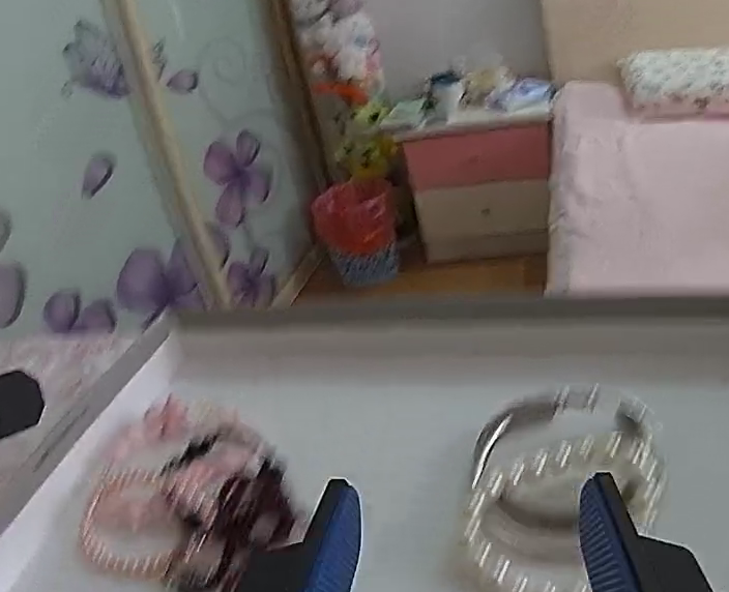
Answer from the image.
Query: Tell me the distance from the camera to the grey tray at [722, 324]. (in metres)
Result: 0.25
Query: Determine whether the surface at [0, 460] or the surface at [500, 183] is closer to the camera.
Result: surface at [0, 460]
